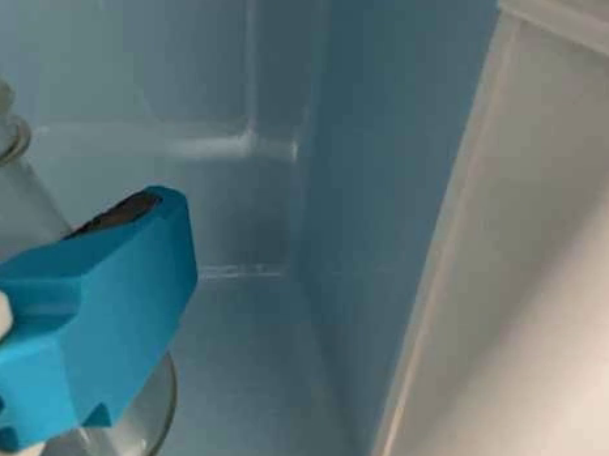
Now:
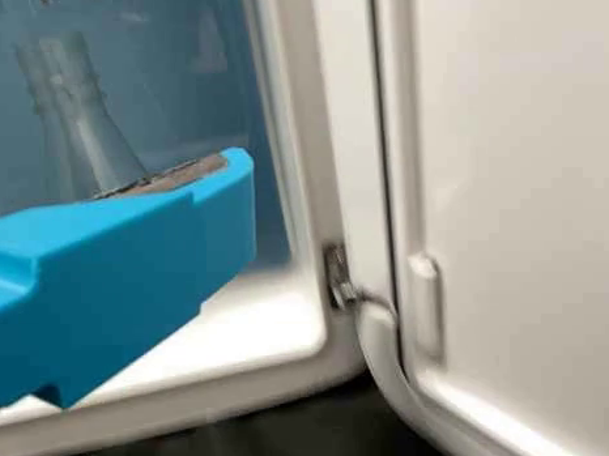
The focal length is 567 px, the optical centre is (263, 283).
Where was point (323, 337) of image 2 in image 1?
out of view
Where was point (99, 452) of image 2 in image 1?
out of view
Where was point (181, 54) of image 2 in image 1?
[195, 14]
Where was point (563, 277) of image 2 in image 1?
out of view
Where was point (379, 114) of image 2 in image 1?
out of view
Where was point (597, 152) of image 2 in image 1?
out of view
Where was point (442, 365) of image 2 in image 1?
out of view
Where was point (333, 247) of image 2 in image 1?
out of view
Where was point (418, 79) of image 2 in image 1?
out of view
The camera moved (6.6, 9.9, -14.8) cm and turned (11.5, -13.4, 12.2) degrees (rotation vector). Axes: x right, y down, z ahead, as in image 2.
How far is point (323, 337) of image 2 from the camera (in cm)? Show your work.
Same point in image 1: out of view, so can't triangulate
Depth by eye: about 25.9 cm
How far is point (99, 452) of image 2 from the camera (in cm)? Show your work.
Same point in image 1: out of view, so can't triangulate
Depth by eye: about 27.2 cm
